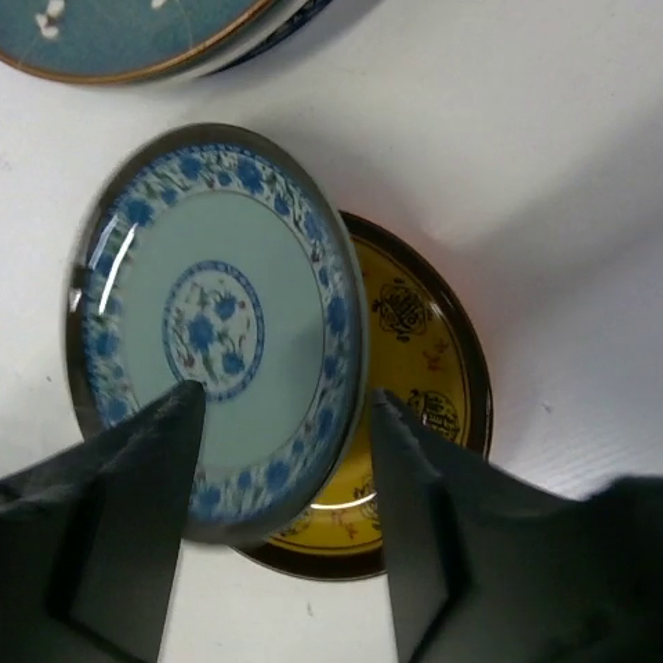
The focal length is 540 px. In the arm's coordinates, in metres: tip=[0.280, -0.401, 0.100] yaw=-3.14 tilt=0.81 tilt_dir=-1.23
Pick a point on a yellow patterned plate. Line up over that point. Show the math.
Yellow patterned plate: at (426, 355)
Where the gripper would land: (357, 352)
Gap right in the image ≈ 0.030 m
Gap up in the image ≈ 0.003 m
Image right, in the arm's axes = (cos(yaw), sin(yaw)) = (cos(-3.14), sin(-3.14)) = (-1.000, -0.002)
Image up, in the arm's axes = (-sin(yaw), cos(yaw)) = (0.002, -1.000)
Move = gap right × image right + gap up × image up = 0.030 × (-1.000, -0.002) + 0.003 × (0.002, -1.000) = (-0.030, -0.003) m
Target = tip + move = (0.280, -0.401) + (-0.030, -0.003) = (0.250, -0.404) m
Length of the move = √((-0.030)² + (-0.003)²) = 0.030 m
Lined up to begin with (within 0.02 m)? 0.030 ≥ 0.02, so no
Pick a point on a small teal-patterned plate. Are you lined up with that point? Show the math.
Small teal-patterned plate: at (61, 40)
Where the gripper would land: (357, 352)
Gap right in the image ≈ -0.107 m
Gap up in the image ≈ 0.121 m
Image right, in the arm's axes = (cos(yaw), sin(yaw)) = (cos(-3.14), sin(-3.14)) = (-1.000, -0.002)
Image up, in the arm's axes = (-sin(yaw), cos(yaw)) = (0.002, -1.000)
Move = gap right × image right + gap up × image up = -0.107 × (-1.000, -0.002) + 0.121 × (0.002, -1.000) = (0.107, -0.121) m
Target = tip + move = (0.280, -0.401) + (0.107, -0.121) = (0.387, -0.522) m
Length of the move = √(0.107² + (-0.121)²) = 0.162 m
Lined up (within 0.02 m)? 0.162 ≥ 0.02, so no
